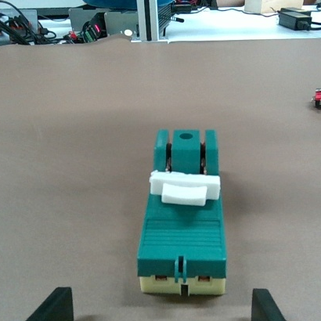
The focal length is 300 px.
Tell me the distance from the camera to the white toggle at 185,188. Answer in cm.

About 16 centimetres from the camera.

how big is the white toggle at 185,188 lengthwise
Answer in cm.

It measures roughly 4 centimetres.

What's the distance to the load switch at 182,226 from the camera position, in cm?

16 centimetres, roughly.

